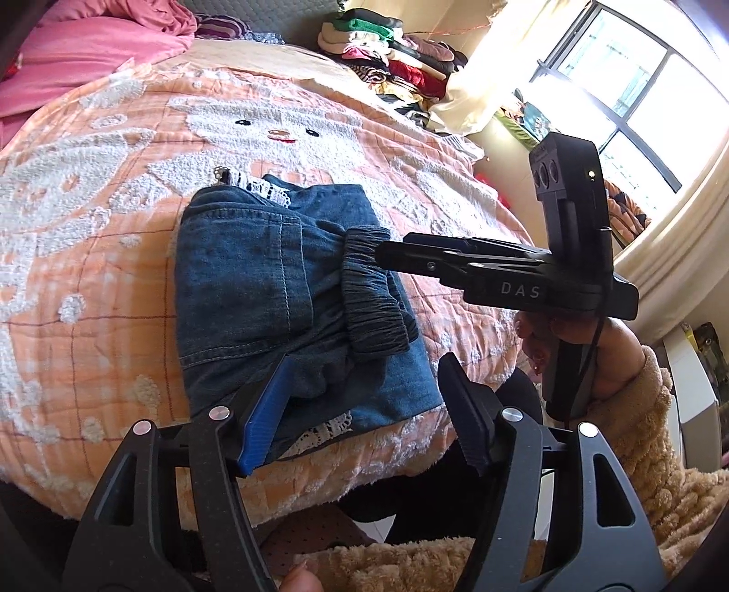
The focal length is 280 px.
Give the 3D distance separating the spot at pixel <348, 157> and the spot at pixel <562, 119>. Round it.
2.47 m
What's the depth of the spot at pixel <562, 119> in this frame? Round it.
1.61 m
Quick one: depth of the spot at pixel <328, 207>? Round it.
0.25 m
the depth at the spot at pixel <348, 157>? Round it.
0.40 m
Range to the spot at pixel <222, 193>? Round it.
0.17 m
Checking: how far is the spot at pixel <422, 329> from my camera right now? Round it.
0.26 m
